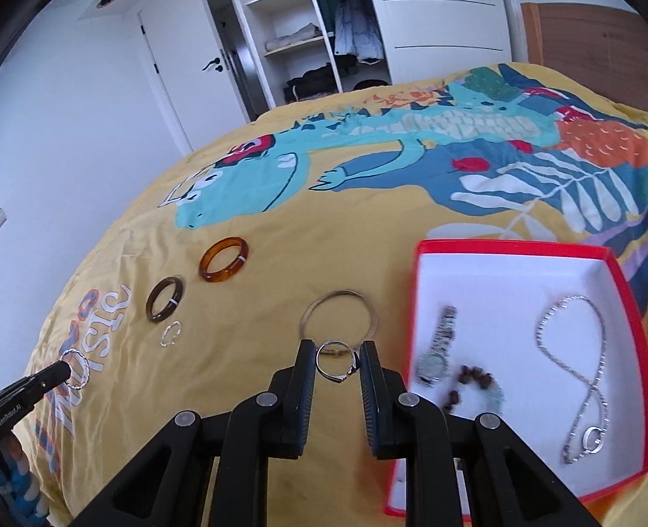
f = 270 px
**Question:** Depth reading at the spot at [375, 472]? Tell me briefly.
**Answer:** 13.4 cm or so.

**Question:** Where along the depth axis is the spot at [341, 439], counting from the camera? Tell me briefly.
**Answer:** The spot at [341, 439] sits about 15.8 cm away.

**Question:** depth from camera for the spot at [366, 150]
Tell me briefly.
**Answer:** That's 46.4 cm.

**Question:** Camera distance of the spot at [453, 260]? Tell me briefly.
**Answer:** It's about 21.7 cm away.

